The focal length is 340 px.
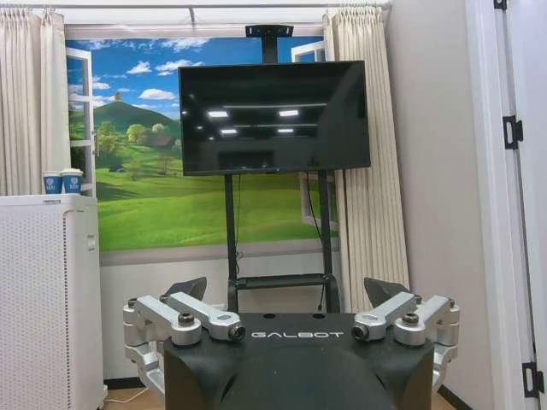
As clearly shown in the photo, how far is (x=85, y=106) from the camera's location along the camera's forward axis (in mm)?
1895

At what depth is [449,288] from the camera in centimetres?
153.0

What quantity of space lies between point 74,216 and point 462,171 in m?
1.66

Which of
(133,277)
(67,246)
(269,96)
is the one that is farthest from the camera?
(133,277)

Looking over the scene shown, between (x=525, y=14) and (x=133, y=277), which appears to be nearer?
(x=525, y=14)

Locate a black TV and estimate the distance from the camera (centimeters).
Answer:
[273,116], 170.8 centimeters

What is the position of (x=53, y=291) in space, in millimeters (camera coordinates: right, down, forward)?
(-898, 350, 1383)

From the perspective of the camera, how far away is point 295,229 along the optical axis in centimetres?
195.7

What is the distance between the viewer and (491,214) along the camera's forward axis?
118.0 centimetres

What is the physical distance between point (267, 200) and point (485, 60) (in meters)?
1.20

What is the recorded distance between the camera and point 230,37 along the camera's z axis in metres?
1.96

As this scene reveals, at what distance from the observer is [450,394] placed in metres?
1.56

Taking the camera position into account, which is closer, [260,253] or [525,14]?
[525,14]

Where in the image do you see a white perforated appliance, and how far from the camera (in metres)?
[47, 299], 1.380 metres

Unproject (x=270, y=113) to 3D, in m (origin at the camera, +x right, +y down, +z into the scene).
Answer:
(0.006, -0.483, 1.708)

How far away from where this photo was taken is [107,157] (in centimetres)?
189.4

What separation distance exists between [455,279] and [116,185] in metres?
1.80

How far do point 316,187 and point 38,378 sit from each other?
1.60 meters

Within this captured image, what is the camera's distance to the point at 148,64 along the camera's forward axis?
192.8 cm
